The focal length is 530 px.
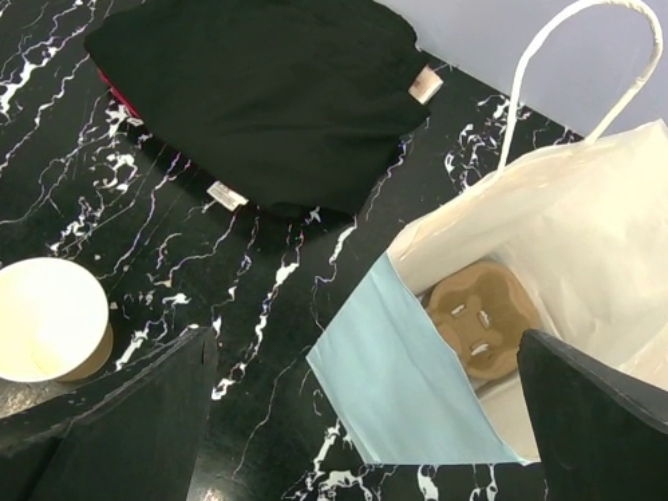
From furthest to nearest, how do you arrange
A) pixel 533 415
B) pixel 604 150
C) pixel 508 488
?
1. pixel 508 488
2. pixel 604 150
3. pixel 533 415

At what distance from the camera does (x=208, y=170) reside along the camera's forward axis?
19.65 inches

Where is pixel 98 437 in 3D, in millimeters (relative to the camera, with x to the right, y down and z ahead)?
(-38, 30, 86)

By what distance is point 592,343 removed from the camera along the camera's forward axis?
42.6 cm

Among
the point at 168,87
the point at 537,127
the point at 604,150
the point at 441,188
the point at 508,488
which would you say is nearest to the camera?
the point at 604,150

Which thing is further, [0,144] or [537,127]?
[537,127]

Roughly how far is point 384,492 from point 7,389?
12.87 inches

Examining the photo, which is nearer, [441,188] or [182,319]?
[182,319]

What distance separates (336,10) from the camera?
0.576m

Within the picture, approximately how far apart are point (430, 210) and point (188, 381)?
18.59 inches

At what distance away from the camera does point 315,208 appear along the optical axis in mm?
548

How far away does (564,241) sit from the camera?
426mm

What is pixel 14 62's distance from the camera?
0.549 metres

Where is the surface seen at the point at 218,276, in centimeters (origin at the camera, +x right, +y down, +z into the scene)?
(-10.8, 2.5, 50.3)

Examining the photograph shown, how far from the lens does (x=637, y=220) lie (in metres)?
0.347

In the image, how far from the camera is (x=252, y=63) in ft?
1.731

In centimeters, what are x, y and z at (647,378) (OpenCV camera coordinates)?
(18.1, 7.4, 28.7)

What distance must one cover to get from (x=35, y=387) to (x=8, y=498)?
0.435 m

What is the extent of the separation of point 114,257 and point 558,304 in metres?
0.410

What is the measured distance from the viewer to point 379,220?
0.556 metres

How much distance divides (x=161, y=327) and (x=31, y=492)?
42.4 centimetres

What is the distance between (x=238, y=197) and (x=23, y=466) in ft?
1.468

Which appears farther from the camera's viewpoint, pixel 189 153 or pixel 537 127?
pixel 537 127
